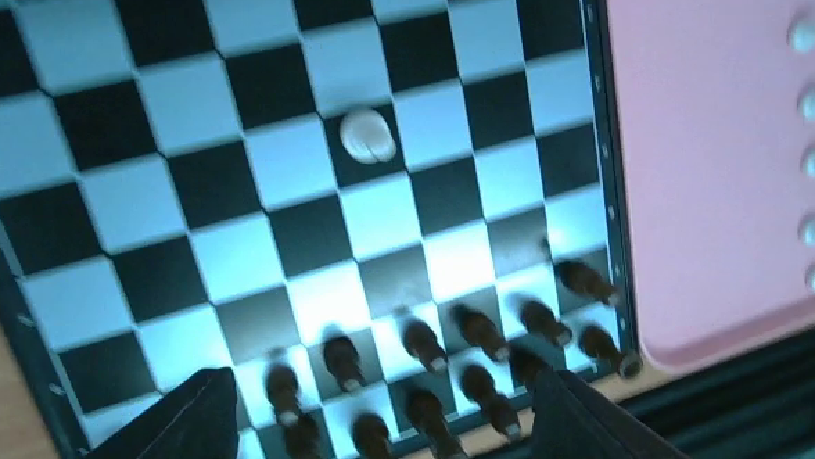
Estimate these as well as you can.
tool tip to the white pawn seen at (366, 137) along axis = 145 millimeters
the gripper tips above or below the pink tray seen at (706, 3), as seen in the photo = below
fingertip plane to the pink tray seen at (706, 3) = 218 millimeters
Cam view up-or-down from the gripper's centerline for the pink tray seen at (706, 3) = up
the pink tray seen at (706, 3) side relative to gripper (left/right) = right
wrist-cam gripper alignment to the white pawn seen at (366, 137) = left by 8 millimeters; up by 2 millimeters
